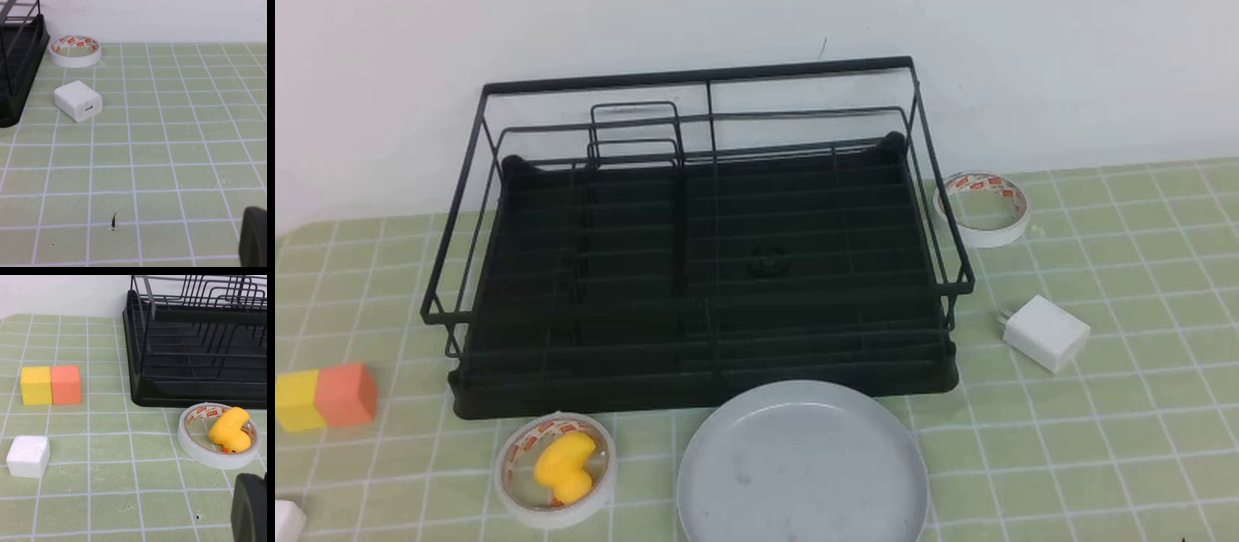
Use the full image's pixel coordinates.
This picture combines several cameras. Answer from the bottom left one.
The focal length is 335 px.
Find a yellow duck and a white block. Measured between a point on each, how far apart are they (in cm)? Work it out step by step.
Yellow duck: at (230, 430), depth ≈ 38.8 cm
White block: at (29, 455), depth ≈ 34.2 cm
Difference across the image ≈ 21.9 cm
Depth difference = 38.8 - 34.2 = 4.6 cm
Total distance = √(difference across the image² + depth difference²) = √(21.9² + 4.6²) = 22.4 cm
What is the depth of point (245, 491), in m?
0.10
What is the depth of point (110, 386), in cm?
50.2
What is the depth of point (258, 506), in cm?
8.8
